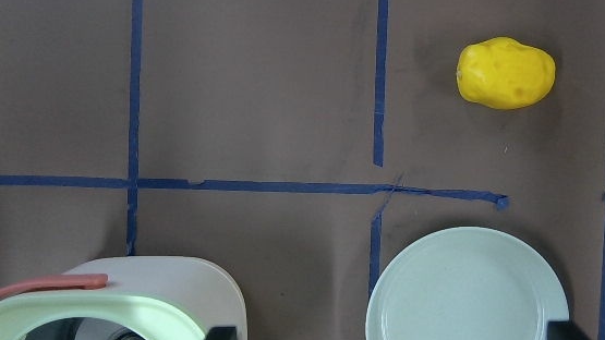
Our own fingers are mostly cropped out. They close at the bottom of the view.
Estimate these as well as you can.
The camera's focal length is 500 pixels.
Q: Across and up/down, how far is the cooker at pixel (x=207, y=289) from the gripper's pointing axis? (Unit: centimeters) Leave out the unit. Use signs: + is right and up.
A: (-13.4, -8.2)
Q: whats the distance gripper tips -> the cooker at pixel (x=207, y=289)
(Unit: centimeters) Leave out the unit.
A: 30.2
